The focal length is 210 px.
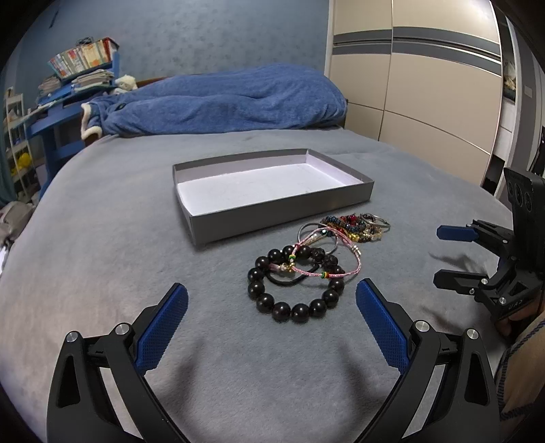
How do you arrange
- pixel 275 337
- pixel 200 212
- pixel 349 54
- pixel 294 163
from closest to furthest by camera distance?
pixel 275 337, pixel 200 212, pixel 294 163, pixel 349 54

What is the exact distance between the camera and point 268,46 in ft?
4.466

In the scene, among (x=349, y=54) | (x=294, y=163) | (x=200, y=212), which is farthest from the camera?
(x=349, y=54)

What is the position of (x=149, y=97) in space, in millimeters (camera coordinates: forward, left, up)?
(870, 703, 726)

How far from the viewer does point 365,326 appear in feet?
0.474

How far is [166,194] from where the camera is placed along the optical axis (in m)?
0.310

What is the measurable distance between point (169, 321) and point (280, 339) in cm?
8.6

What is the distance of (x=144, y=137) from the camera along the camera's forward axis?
2.360 ft

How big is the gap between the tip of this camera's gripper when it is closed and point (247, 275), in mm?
63

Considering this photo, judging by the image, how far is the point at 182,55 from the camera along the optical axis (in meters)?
1.144

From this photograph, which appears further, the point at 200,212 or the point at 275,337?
the point at 200,212

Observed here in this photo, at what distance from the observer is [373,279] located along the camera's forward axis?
188 millimetres

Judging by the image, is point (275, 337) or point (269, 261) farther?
point (269, 261)

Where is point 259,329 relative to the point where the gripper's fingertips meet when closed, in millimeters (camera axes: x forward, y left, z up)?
(13, 10, -43)

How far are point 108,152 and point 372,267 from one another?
77.8 cm

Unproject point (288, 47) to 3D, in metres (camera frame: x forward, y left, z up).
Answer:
(1.426, -0.146, 1.652)

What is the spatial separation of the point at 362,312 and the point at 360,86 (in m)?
1.934

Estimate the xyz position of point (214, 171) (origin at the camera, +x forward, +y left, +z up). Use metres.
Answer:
(0.363, 0.107, 0.098)

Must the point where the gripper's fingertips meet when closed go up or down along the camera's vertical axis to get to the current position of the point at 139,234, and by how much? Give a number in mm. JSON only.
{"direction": "up", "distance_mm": 24}

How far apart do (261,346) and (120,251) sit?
0.188 meters

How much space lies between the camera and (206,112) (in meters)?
0.836

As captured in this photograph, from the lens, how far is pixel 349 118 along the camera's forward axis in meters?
1.650

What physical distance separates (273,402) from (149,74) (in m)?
1.925

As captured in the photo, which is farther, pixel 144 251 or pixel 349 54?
pixel 349 54

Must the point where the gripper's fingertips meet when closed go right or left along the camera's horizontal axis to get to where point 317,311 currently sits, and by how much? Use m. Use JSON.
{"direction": "right", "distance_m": 0.035}

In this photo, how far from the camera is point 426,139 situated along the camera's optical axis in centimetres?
102.9

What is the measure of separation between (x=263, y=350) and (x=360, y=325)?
7.9cm
